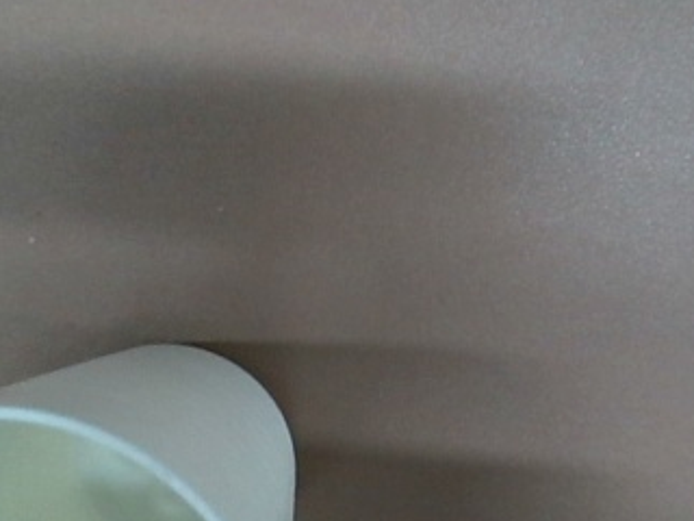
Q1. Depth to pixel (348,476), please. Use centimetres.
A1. 19.5 centimetres

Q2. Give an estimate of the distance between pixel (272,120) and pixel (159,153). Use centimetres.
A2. 2.6 centimetres

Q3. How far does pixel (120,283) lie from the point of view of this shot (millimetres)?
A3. 194 millimetres

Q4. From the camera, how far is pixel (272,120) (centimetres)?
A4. 18.6 centimetres

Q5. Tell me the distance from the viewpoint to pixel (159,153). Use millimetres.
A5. 189 millimetres

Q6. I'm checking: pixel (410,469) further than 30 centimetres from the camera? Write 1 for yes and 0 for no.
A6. 0

